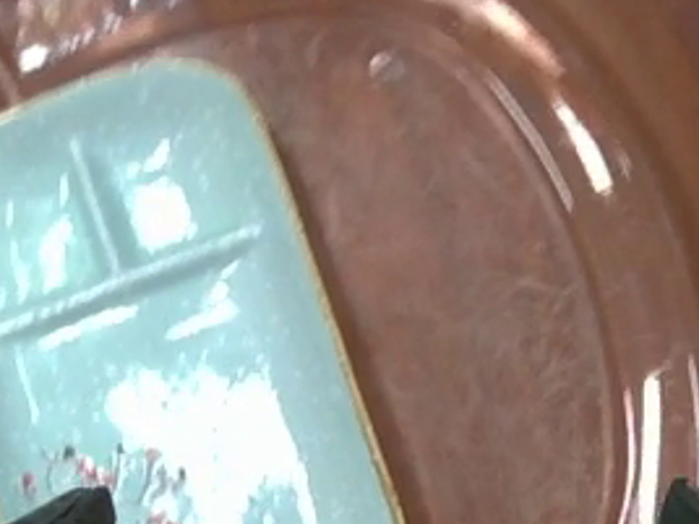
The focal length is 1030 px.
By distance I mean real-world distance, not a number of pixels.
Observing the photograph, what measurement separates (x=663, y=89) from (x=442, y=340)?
12.3 centimetres

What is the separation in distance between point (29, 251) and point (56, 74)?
75 mm

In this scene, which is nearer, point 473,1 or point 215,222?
point 215,222

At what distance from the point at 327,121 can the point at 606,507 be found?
17.7cm

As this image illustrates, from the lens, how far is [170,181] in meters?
0.38

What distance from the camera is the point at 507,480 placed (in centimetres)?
36.2

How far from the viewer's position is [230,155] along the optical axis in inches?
14.83

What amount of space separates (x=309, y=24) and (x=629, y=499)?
21.6 cm

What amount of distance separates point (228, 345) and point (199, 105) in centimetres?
8.7

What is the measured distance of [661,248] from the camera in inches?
14.74

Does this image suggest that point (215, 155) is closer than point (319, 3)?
Yes

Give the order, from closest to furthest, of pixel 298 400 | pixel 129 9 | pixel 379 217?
pixel 298 400
pixel 379 217
pixel 129 9

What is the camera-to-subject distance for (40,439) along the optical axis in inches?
14.54

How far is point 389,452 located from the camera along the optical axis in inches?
14.52

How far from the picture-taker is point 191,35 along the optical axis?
41.2cm

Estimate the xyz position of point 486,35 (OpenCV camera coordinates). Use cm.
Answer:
(5.2, -8.5, 40.0)

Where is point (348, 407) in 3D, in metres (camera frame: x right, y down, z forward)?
(0.000, 0.050, 0.350)

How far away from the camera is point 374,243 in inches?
15.24

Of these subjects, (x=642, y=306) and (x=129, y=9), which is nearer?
(x=642, y=306)

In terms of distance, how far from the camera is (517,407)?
14.47 inches

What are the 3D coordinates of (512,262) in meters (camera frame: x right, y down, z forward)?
(0.060, 0.000, 0.380)

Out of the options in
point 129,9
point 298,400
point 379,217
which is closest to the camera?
point 298,400

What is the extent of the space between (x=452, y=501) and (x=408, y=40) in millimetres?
175
